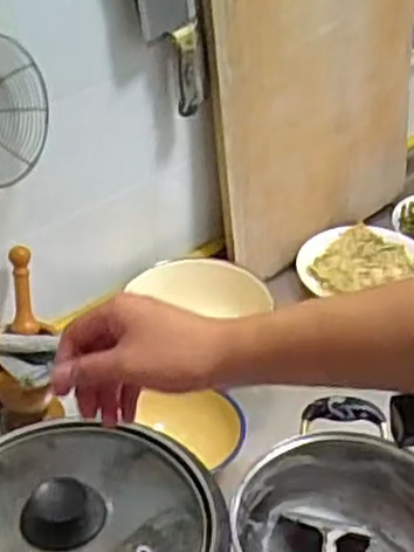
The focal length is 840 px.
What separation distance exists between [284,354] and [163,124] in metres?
0.534

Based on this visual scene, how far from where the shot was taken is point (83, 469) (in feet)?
2.759

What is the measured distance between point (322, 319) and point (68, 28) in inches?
19.26

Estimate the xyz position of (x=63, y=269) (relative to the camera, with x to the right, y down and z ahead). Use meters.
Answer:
(-0.191, -0.008, 1.113)

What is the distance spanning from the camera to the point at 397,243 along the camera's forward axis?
48.19 inches

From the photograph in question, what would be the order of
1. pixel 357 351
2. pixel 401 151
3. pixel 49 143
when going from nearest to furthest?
pixel 357 351, pixel 49 143, pixel 401 151

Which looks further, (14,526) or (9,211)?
(9,211)

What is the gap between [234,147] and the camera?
1086mm

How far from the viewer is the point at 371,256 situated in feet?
3.934

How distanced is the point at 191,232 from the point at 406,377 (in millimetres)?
636

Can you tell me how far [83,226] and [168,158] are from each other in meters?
0.138

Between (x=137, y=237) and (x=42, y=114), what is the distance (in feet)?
0.867

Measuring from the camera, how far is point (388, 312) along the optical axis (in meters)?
0.523

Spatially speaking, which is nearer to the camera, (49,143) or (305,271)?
(49,143)

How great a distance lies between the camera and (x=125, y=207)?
1053 millimetres

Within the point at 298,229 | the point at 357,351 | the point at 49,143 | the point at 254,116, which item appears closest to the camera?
the point at 357,351

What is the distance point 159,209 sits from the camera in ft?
3.561

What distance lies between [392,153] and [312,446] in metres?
0.630

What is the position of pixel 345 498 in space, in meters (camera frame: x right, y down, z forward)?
(0.148, 0.238, 0.885)

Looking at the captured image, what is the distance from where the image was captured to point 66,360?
57.5 centimetres

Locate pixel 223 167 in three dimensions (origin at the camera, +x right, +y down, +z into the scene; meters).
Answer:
(0.022, -0.141, 1.096)

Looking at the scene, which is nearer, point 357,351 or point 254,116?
point 357,351

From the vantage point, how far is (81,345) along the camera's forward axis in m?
0.573
